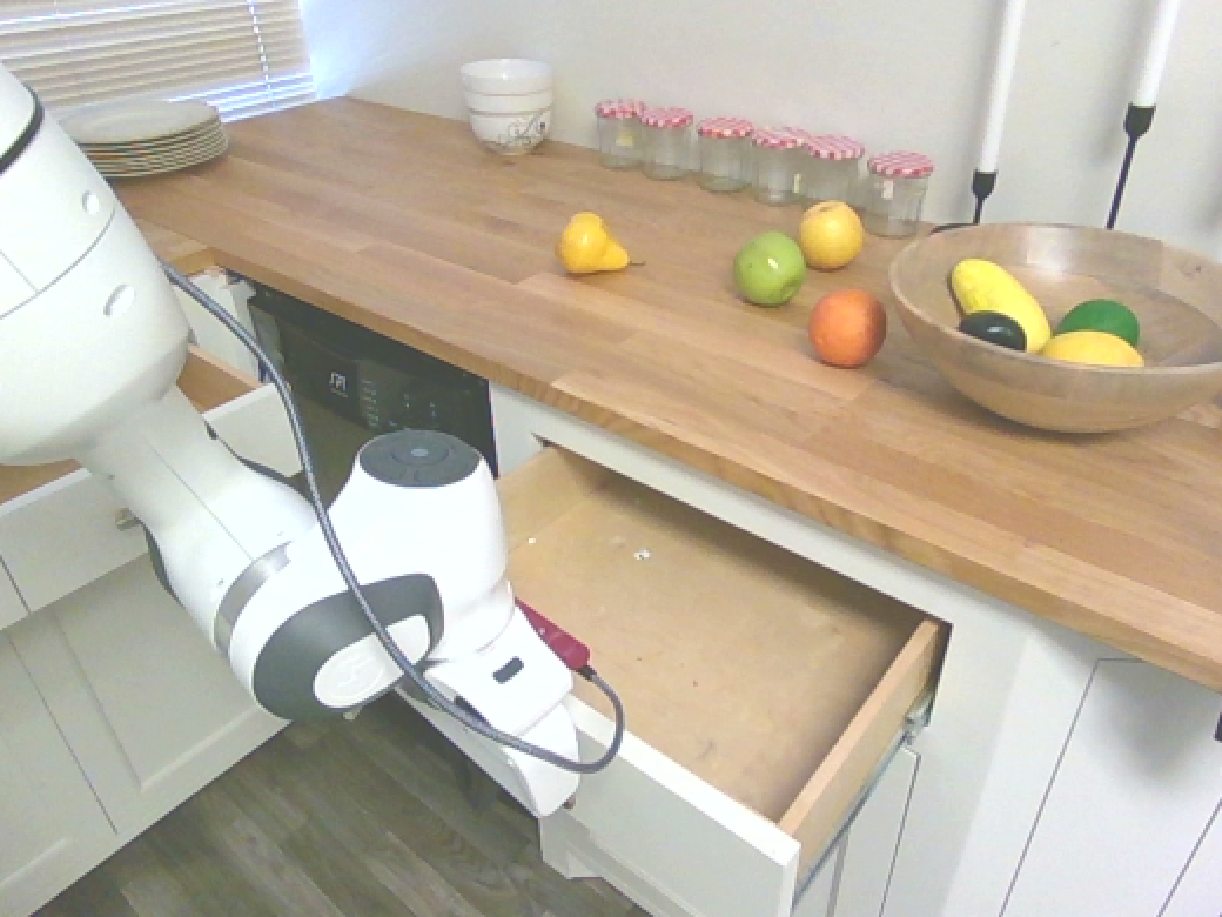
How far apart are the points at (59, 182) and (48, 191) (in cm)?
0.7
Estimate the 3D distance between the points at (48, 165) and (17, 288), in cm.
4.3
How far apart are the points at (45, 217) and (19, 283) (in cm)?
2.4
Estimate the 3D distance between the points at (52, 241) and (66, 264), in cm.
0.9
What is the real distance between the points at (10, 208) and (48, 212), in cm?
1.2
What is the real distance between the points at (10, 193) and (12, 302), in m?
0.035
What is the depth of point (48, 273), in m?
0.306
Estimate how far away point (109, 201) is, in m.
0.333
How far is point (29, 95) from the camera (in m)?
0.311
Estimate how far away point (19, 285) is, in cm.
30.0
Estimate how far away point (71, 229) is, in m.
0.311
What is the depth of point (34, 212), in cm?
29.9
